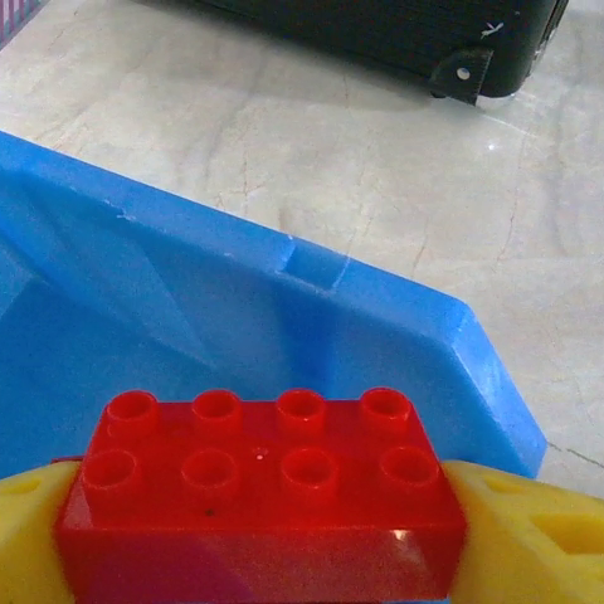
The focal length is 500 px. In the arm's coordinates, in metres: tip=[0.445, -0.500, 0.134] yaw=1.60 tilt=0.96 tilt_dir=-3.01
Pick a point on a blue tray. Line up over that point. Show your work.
Blue tray: pixel (38, 283)
Spot straight below the gripper: (260, 490)
Error right in the image ≈ -0.122 m
Error up in the image ≈ 0.113 m
Image right, in the arm's axes = (cos(yaw), sin(yaw)) = (cos(1.60), sin(1.60)) = (-0.029, 1.000)
Image up, in the arm's axes = (-sin(yaw), cos(yaw)) = (-1.000, -0.029)
Move = error right * image right + error up * image up = -0.122 * (-0.029, 1.000) + 0.113 * (-1.000, -0.029) = (-0.109, -0.125) m
Target = tip + move = (0.445, -0.500) + (-0.109, -0.125) = (0.336, -0.625) m
Length of the move = sqrt((-0.109)^2 + (-0.125)^2) = 0.166 m
Lined up before the move (within 0.02 m)? 0.166 >= 0.02, so no
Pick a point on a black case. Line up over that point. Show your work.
Black case: pixel (471, 49)
Spot straight below the gripper: (260, 490)
Error right in the image ≈ 0.090 m
Error up in the image ≈ 0.190 m
Image right, in the arm's axes = (cos(yaw), sin(yaw)) = (cos(1.60), sin(1.60)) = (-0.029, 1.000)
Image up, in the arm's axes = (-sin(yaw), cos(yaw)) = (-1.000, -0.029)
Move = error right * image right + error up * image up = 0.090 * (-0.029, 1.000) + 0.190 * (-1.000, -0.029) = (-0.193, 0.084) m
Target = tip + move = (0.445, -0.500) + (-0.193, 0.084) = (0.252, -0.416) m
Length of the move = sqrt((-0.193)^2 + 0.084^2) = 0.210 m
Lined up before the move (within 0.02 m)? 0.210 >= 0.02, so no
